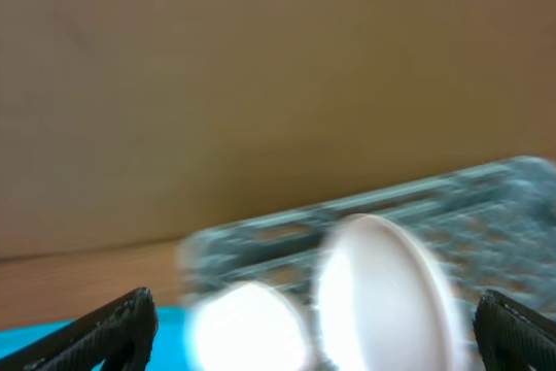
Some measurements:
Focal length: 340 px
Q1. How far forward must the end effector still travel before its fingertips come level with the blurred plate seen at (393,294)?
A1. 176 mm.

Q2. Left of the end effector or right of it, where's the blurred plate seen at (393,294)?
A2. Right.

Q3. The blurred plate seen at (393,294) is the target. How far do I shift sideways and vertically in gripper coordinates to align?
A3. Right 75 mm; down 158 mm.

